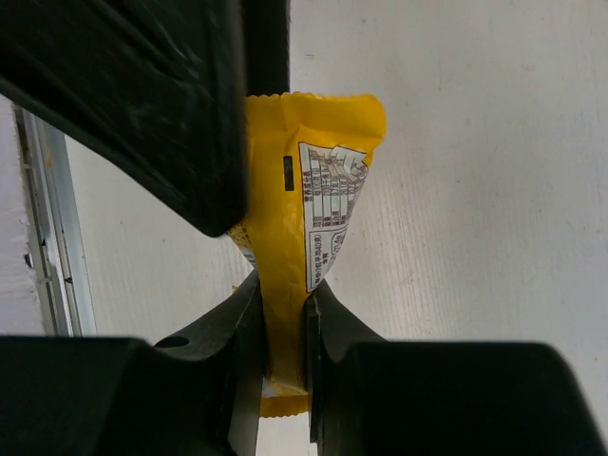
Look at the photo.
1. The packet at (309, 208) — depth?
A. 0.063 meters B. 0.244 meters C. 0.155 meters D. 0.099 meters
D
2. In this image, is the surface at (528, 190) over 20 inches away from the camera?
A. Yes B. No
B
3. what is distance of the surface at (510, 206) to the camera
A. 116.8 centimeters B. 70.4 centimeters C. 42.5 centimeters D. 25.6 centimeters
D
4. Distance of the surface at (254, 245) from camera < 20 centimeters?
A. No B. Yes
B
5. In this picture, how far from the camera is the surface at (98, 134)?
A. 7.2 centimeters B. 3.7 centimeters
A
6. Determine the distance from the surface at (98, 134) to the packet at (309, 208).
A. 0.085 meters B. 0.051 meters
B
